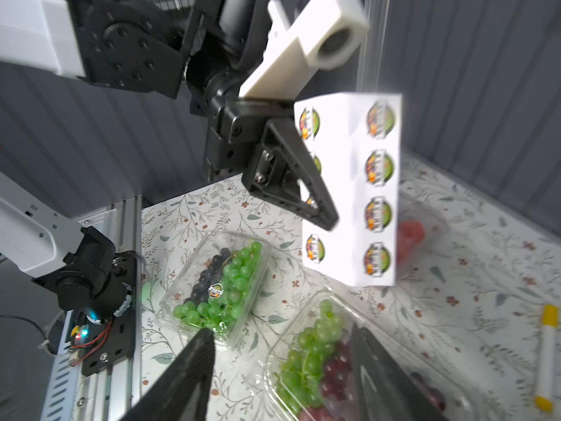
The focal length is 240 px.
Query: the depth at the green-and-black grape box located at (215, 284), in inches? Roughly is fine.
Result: Estimated at 15 inches.
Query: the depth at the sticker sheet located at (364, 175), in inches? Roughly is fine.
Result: Estimated at 6 inches.
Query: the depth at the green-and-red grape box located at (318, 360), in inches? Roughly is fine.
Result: Estimated at 12 inches.
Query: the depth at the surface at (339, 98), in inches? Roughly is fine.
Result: Estimated at 6 inches.
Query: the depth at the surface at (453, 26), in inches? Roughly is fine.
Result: Estimated at 19 inches.
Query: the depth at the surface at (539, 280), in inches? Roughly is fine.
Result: Estimated at 14 inches.
